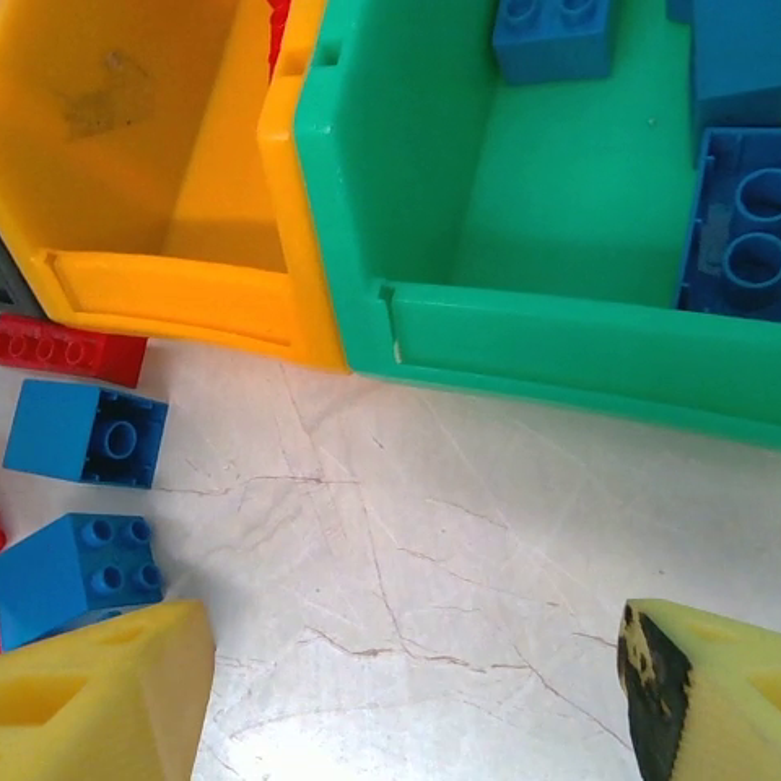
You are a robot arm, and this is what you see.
The depth of the orange bin seen at x=121, y=130 is 8.6 inches.
Centering the claw on the green container seen at x=500, y=223 means moving it 1.1 inches right and 1.3 inches up.
In the left-right direction, the dark blue lego seen at x=74, y=431 is displaced from the claw by 4.3 inches left.
Lining up the fingers on the orange bin seen at x=121, y=130 means moving them 3.9 inches left and 2.2 inches up.
Only counting the approach direction, the dark blue lego seen at x=74, y=431 is forward of the fingertip plane by 4.4 inches.
To be level with the green container seen at x=500, y=223, the gripper must still advance 5.0 inches.
